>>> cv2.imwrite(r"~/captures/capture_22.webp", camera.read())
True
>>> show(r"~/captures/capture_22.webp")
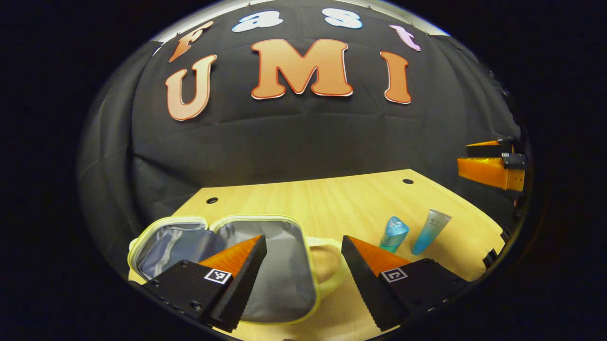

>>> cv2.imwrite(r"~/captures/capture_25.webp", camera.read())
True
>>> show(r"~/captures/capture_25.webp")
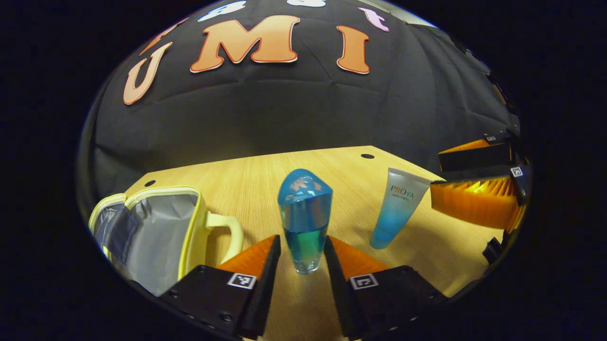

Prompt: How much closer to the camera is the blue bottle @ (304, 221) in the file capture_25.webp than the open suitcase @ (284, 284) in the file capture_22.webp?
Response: 11.2cm

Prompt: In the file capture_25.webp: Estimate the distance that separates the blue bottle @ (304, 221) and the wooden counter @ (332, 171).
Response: 36.0cm

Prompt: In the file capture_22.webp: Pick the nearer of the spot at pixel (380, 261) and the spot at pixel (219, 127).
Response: the spot at pixel (380, 261)

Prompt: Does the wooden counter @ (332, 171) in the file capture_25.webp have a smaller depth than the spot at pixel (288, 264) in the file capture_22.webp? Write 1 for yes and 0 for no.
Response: 0

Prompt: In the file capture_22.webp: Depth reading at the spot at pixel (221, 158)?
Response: 58.2cm

